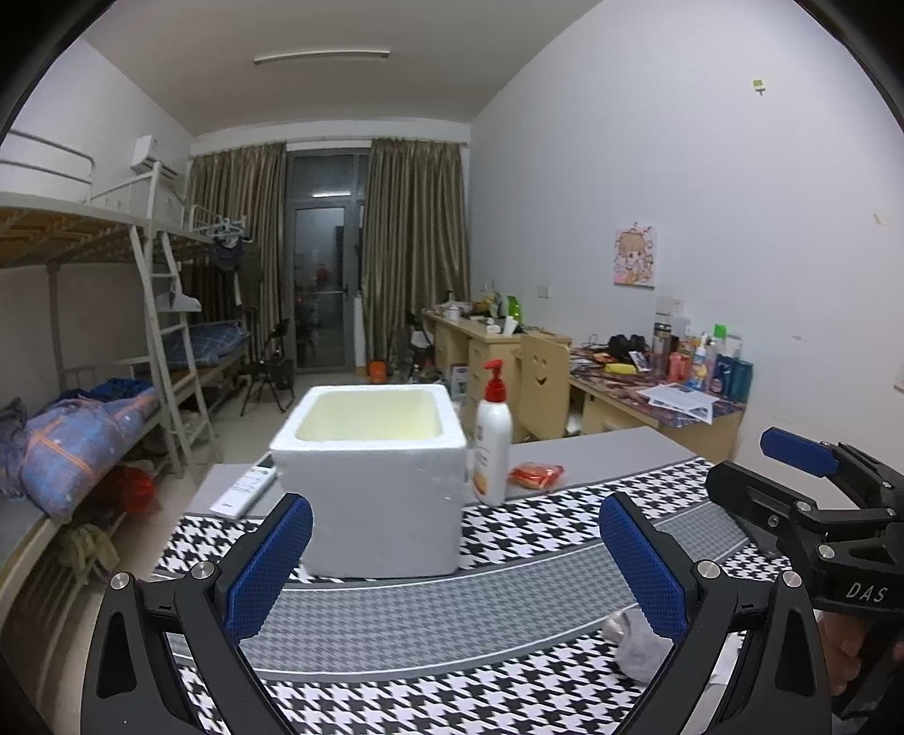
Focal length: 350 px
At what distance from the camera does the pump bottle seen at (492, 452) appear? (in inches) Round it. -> 17 in
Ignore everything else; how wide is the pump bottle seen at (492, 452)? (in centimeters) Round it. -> 5 cm
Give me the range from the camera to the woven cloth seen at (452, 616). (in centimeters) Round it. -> 29 cm
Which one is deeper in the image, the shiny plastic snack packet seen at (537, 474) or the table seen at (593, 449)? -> The table
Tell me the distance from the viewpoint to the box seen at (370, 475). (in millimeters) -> 285 mm
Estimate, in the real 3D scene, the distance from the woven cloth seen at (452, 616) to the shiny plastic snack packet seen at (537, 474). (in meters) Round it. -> 0.27 m
